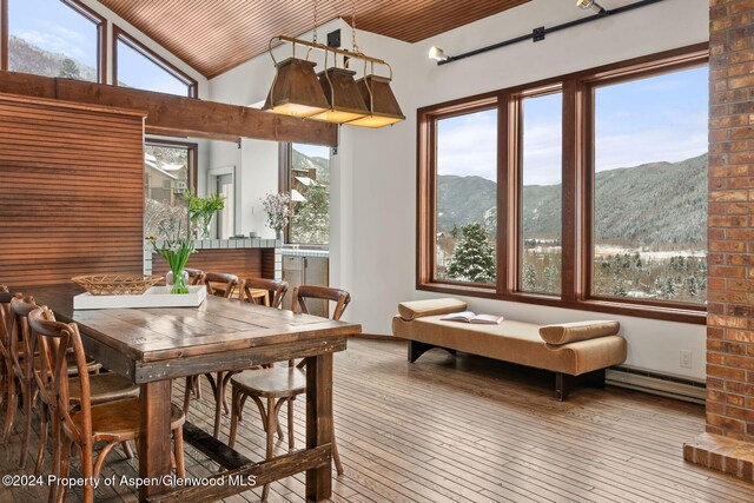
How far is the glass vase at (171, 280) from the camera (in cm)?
334.0
